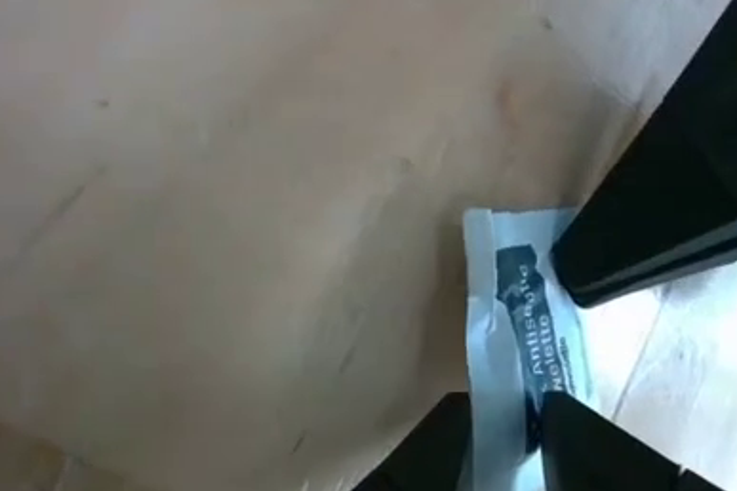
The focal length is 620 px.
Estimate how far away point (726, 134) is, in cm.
10.5
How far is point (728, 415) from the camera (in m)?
0.20
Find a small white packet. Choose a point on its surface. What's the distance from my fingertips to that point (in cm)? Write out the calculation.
Where the fingertips would meet: at (522, 428), depth ≈ 10.9 cm
Small white packet: at (522, 332), depth ≈ 11.4 cm
Forward = object depth - fingertip depth = 11.4 - 10.9 = 0.5 cm
Right of the fingertips ≈ 0.1 cm
Down from the fingertips ≈ -1.7 cm
Total distance = √(forward² + right² + down²) = √(0.5² + 0.1² + (-1.7)²) = 1.8 cm
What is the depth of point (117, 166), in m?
0.07
